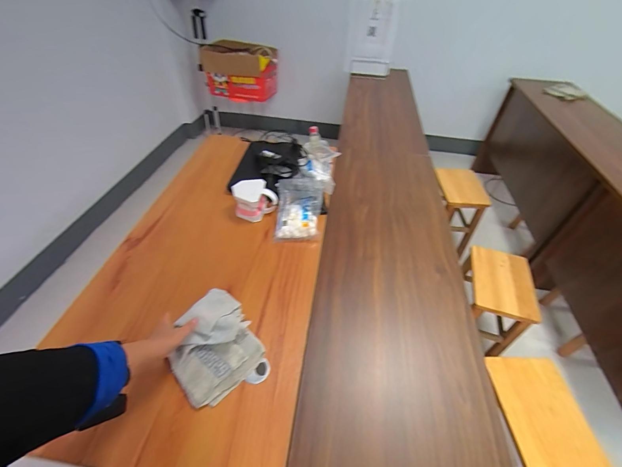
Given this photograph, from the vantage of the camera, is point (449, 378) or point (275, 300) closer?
point (449, 378)

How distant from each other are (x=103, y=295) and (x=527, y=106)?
2284 mm

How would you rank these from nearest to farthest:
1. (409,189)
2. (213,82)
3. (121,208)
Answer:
(409,189) < (121,208) < (213,82)

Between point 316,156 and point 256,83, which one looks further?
point 256,83

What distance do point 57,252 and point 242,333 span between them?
152.4 cm

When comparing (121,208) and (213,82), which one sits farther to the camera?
(213,82)

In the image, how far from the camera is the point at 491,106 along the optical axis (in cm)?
223.8

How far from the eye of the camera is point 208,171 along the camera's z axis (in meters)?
1.13

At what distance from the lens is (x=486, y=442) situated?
1.806 feet

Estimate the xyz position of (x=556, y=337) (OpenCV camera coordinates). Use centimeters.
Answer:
(124.6, 52.8, 152.0)

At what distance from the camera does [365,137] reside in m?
1.31

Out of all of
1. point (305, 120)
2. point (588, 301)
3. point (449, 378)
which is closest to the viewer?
point (449, 378)

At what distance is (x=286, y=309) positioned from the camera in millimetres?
748

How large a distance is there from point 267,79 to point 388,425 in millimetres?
2256

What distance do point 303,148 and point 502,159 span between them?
1735 millimetres

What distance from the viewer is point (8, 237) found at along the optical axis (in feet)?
3.89

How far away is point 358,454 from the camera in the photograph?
53.9 cm

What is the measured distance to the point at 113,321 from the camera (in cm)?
70.7

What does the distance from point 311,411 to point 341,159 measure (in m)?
0.90

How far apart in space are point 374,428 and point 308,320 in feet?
0.85

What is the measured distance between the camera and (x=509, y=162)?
6.764 ft

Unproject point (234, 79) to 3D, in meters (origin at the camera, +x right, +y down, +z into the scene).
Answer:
(-0.562, -1.130, 2.201)

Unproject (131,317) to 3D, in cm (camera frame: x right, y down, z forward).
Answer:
(-43.7, 20.3, 72.8)
